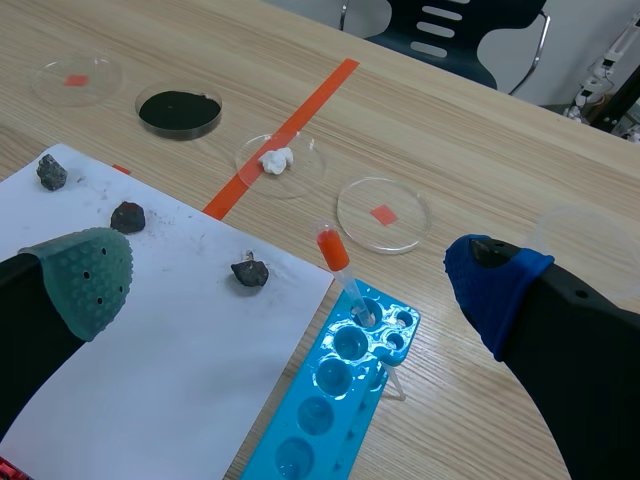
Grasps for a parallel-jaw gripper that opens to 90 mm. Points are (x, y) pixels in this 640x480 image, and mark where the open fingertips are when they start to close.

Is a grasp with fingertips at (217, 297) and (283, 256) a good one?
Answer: Yes

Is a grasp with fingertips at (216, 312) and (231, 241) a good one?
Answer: No

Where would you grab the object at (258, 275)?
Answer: [[246, 257], [256, 301]]

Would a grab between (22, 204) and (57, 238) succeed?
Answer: No

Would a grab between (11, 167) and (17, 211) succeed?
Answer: No

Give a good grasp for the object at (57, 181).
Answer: [[26, 196], [80, 164]]

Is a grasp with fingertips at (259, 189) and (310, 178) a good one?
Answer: No

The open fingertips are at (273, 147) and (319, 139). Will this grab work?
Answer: No

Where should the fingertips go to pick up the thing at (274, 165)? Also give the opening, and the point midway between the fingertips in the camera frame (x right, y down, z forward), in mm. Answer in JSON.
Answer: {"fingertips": [[245, 150], [304, 177]], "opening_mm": 68, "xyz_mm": [-52, -74, 394]}

